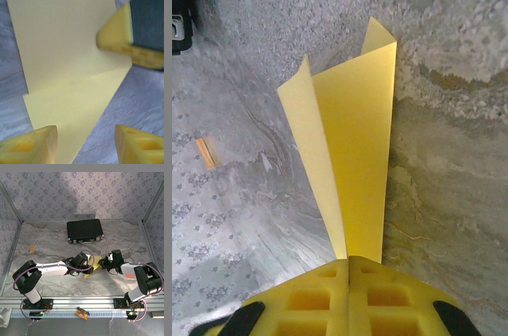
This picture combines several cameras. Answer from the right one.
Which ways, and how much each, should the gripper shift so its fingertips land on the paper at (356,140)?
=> Right: 0.3 centimeters, up: 3.5 centimeters and forward: 3.5 centimeters.
